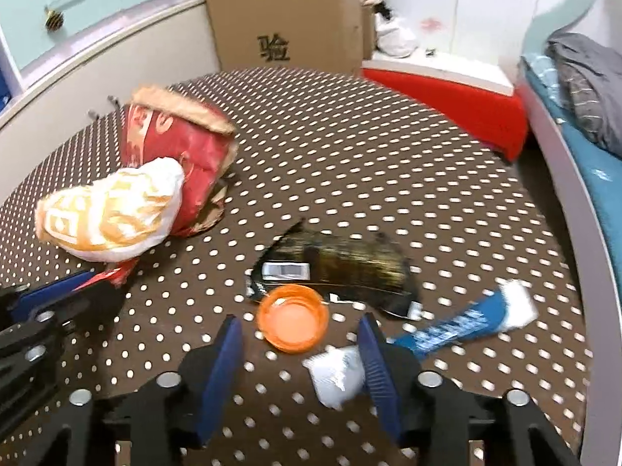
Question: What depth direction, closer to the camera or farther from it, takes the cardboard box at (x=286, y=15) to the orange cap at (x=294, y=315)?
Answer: closer

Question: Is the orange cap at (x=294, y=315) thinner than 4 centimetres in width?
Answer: yes

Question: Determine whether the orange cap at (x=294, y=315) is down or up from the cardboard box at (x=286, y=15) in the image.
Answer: down

